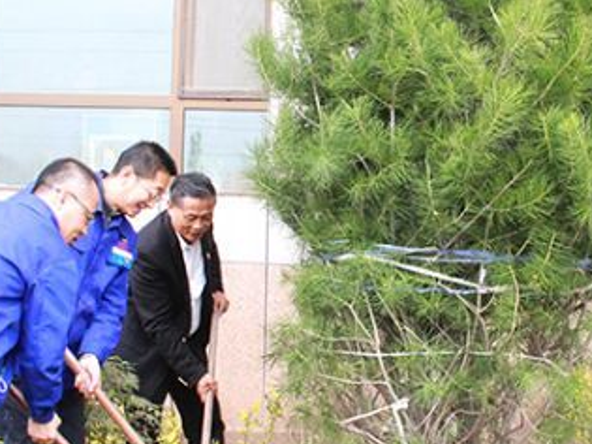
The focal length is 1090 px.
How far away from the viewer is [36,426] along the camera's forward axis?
11.3 ft

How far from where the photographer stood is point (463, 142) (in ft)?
12.2

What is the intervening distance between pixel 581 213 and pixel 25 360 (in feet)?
6.16

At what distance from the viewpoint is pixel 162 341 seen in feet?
14.6

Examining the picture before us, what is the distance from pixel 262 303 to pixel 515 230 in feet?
7.67

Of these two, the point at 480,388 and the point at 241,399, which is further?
the point at 241,399

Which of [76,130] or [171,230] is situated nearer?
[171,230]

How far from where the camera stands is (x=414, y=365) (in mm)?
3881

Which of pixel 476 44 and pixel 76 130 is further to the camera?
pixel 76 130

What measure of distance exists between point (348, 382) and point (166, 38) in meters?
3.26

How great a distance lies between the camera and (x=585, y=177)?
366 centimetres

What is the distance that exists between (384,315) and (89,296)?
41.1 inches

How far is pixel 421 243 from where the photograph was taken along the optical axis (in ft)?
12.8

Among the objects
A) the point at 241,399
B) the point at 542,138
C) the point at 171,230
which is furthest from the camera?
the point at 241,399

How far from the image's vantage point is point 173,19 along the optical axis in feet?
21.8

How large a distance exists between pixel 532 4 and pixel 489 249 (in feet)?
2.85

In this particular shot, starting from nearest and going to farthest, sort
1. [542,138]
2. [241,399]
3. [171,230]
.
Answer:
[542,138], [171,230], [241,399]

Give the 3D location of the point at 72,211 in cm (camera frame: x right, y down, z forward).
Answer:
(-67, -3, 334)

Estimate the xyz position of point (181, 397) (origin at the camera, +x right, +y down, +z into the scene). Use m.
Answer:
(-0.48, 0.75, 4.67)

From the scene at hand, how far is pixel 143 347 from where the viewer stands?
4470 millimetres

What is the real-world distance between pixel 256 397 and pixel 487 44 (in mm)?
2783

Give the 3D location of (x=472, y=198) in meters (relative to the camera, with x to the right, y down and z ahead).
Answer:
(0.62, -0.08, 3.80)

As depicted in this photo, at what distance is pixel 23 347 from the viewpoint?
3.24 meters
